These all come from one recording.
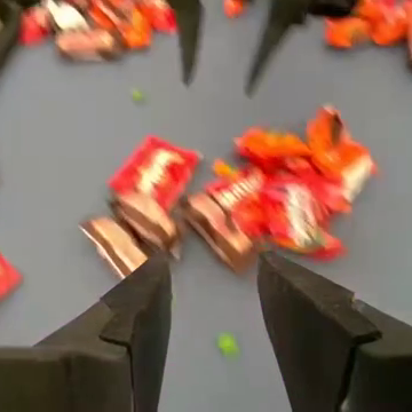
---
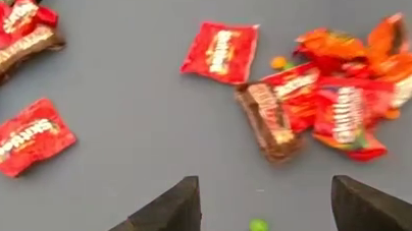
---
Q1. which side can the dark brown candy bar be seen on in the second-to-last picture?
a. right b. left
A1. b. left

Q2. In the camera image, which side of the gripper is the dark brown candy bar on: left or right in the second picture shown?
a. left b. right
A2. b. right

